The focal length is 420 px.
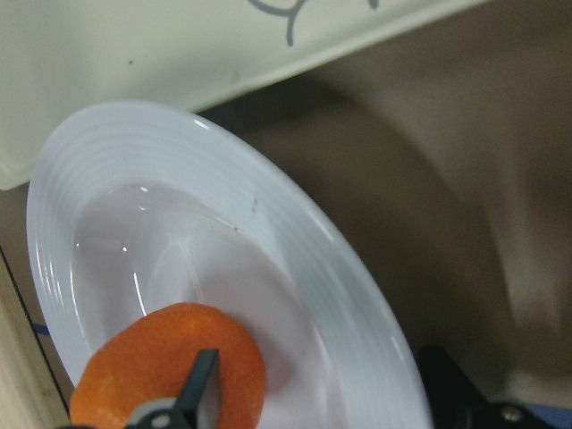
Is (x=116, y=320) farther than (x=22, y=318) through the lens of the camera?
No

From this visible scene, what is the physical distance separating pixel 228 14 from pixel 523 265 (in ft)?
0.403

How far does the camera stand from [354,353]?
0.399ft

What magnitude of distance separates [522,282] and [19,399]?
0.494m

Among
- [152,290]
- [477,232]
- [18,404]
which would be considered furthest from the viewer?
[18,404]

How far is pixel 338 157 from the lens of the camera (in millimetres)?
139

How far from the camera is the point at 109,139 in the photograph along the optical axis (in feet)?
0.507

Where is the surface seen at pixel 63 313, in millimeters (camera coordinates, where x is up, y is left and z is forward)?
(-55, 125, 231)

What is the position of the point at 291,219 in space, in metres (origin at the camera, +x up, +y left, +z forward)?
(-0.001, -0.001, 0.116)

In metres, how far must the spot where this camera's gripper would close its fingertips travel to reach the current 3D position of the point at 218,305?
0.057

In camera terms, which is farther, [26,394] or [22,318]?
[26,394]

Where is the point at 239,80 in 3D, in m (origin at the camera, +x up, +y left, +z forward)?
(0.048, 0.017, 0.149)

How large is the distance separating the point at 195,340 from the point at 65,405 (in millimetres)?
308

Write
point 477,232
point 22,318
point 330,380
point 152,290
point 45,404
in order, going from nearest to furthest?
point 477,232 → point 330,380 → point 152,290 → point 22,318 → point 45,404

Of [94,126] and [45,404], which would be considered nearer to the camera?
[94,126]

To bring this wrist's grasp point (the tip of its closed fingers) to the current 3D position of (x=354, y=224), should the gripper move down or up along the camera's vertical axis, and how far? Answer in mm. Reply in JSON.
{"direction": "up", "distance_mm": 54}

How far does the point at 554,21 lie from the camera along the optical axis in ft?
0.313

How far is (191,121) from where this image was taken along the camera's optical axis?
4.95 inches

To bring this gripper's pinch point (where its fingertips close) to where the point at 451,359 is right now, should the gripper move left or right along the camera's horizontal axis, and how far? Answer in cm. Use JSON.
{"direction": "right", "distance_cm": 4.2}

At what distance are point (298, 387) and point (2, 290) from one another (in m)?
0.303

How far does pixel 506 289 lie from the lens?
12.2 centimetres

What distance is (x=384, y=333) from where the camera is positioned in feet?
0.367

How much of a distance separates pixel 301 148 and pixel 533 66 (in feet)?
0.236

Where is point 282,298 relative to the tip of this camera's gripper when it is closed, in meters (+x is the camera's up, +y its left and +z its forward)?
(0.024, 0.014, 0.006)

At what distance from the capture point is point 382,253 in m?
0.141

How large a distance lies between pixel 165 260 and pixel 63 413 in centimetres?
28.3

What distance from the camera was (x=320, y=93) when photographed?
13.5cm
